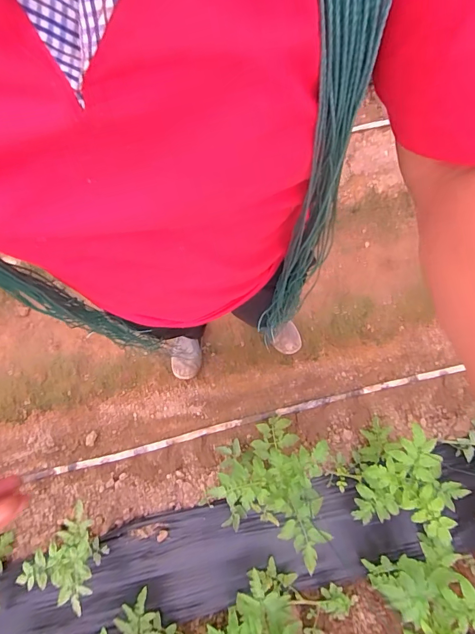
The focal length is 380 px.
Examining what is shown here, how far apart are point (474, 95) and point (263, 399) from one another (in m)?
1.076

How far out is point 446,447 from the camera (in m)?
1.253

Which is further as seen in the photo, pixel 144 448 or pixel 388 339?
pixel 388 339

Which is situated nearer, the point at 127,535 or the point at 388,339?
the point at 127,535

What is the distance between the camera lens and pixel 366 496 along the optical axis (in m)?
1.086

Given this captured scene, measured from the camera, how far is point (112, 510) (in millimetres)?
1145

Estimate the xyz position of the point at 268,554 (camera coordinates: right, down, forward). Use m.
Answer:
(0.096, 0.728, 1.161)

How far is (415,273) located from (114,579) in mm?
1402

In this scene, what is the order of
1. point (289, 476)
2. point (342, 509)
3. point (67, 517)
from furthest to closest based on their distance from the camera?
point (342, 509) → point (67, 517) → point (289, 476)

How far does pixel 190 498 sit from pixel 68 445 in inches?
15.78

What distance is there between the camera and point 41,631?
1.102 metres

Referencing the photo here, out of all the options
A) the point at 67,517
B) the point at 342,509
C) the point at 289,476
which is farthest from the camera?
the point at 342,509

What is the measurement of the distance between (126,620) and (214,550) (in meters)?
0.296

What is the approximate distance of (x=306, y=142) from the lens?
0.199 m

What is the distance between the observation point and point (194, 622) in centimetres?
110.3

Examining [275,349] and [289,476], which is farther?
[275,349]

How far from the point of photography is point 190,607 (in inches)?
44.26

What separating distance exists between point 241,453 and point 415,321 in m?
0.740

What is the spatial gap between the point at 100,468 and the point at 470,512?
118.4 cm

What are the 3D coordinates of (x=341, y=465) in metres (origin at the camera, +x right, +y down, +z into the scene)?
(0.318, 0.457, 1.160)

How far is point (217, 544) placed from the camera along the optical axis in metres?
1.198

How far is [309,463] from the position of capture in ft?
3.012

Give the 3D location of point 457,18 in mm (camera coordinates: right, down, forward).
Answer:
(88, -120, 151)
